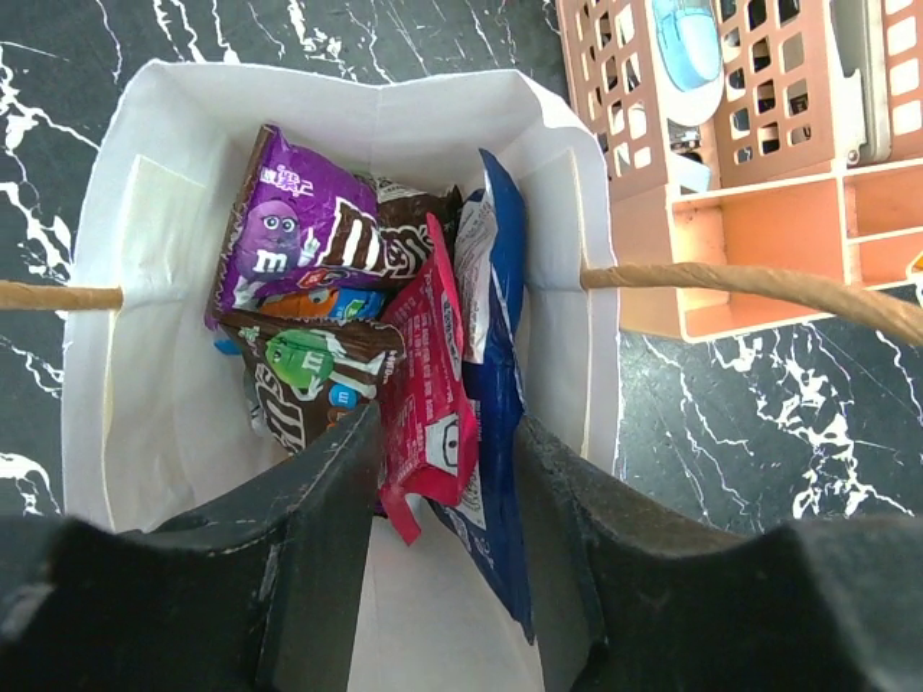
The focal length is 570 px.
1. Quick one: depth of the paper bag at (144, 317)? Use a full sentence.
Seen from the camera, the paper bag at (144, 317) lies at a depth of 13.3 cm.
2. Tell me how far the end effector's fingertips are from the pink-red packet at (433, 389). Use a full sentence.
The gap from the gripper tips to the pink-red packet at (433, 389) is around 2.2 cm.
3. Would you say the purple packet at (296, 216) is less than 20 cm from the gripper's fingertips?
yes
4. Compute the lateral displacement of the paper bag at (144, 317) from the center of the fingertips. Use a full sentence.
Laterally, the paper bag at (144, 317) lies away from the gripper tips by 7.1 cm left.
